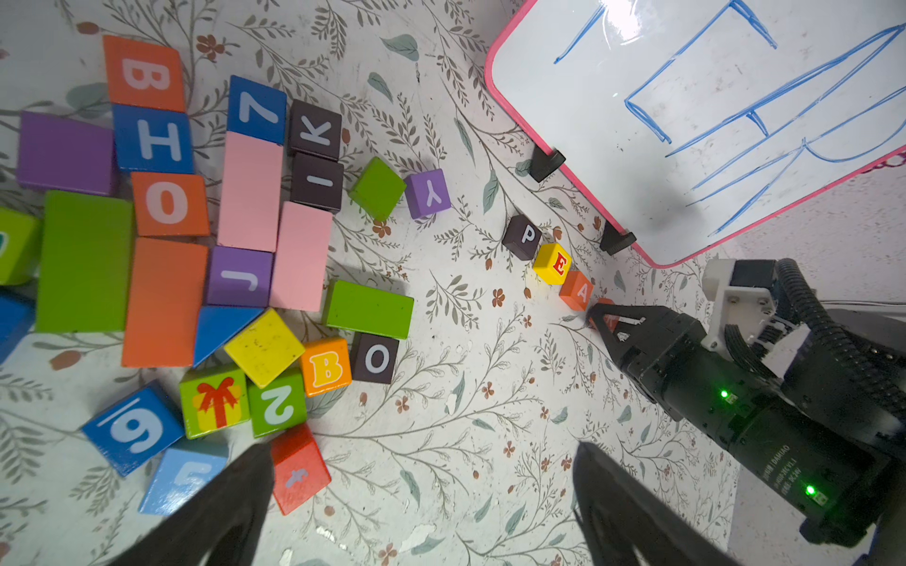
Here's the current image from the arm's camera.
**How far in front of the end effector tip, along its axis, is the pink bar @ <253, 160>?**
5.1 in.

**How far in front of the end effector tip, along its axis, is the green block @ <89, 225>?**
3.1 in.

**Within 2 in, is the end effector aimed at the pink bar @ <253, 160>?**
No.

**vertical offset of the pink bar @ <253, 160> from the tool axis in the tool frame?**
2.5 in up.

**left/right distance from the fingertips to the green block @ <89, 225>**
6.2 in to the left.

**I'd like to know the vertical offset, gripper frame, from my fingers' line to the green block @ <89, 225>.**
1.7 in up.

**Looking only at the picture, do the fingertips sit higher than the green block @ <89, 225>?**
No.

